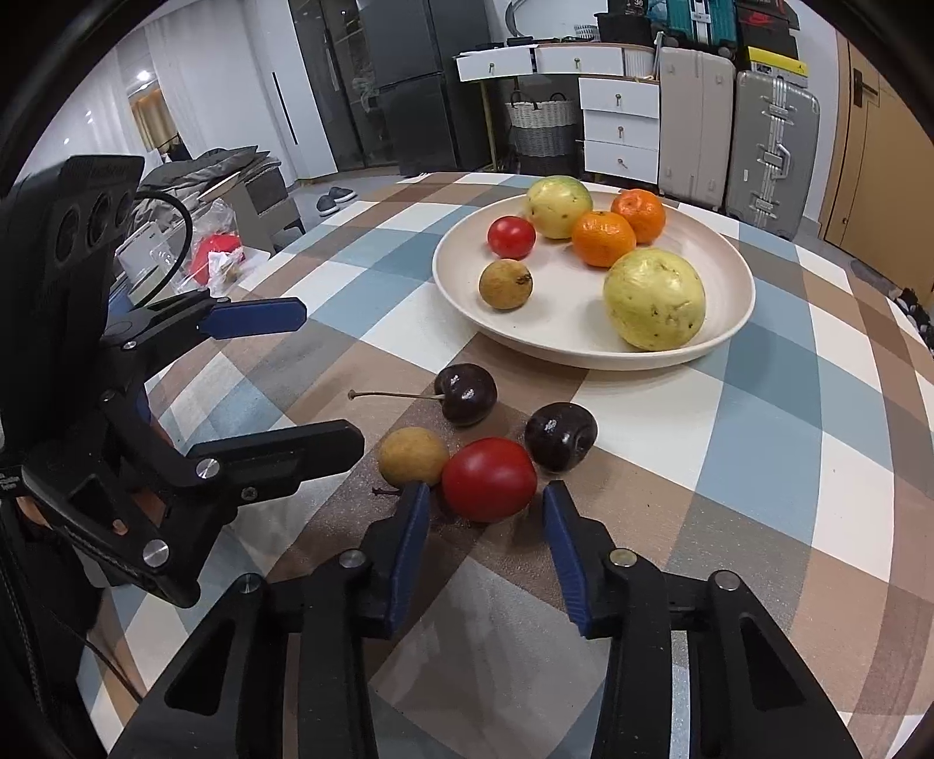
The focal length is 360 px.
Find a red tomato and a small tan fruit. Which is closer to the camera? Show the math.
Red tomato: at (488, 480), depth ≈ 12.9 cm
Small tan fruit: at (504, 280), depth ≈ 20.5 cm
Depths: 12.9 < 20.5
Answer: red tomato
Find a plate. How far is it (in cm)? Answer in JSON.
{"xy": [562, 325], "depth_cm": 20.9}
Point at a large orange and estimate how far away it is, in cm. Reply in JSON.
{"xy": [640, 206], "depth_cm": 23.2}
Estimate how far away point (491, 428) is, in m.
0.175
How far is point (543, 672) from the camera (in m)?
0.103
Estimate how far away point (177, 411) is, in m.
0.226
